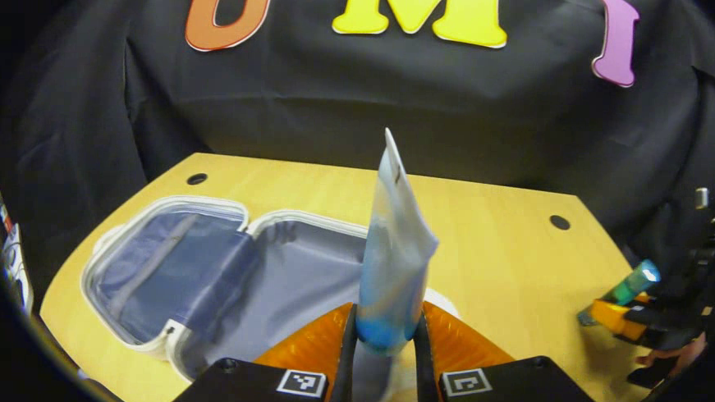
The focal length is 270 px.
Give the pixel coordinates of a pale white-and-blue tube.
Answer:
(392, 248)

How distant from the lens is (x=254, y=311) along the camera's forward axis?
0.262m

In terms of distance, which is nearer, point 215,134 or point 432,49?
point 432,49

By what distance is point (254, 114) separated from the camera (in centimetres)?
55.5

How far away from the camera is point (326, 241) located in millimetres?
354

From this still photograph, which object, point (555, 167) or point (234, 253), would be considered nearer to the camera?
point (234, 253)

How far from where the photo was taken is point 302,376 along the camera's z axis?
0.218 ft

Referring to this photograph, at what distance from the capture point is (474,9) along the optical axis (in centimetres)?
32.1

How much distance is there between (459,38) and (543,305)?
53.5cm

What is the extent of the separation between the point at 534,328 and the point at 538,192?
0.416 metres

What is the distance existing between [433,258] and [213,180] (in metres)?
0.497

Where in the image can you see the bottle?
(629, 285)

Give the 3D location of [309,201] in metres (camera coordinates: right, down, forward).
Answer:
(-0.091, 0.001, 0.484)

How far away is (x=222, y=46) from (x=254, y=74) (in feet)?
0.470

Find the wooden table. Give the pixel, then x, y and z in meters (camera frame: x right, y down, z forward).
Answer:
(506, 264), at (0.229, 0.116, 0.347)

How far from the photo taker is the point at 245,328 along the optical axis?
0.793ft

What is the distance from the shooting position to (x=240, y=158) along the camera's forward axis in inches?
24.81

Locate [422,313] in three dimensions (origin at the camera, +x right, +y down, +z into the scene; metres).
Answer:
(0.032, 0.068, 0.123)

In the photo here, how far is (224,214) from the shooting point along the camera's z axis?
0.356 m

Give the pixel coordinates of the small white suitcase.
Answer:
(150, 276)

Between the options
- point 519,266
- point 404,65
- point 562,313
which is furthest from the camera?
point 404,65
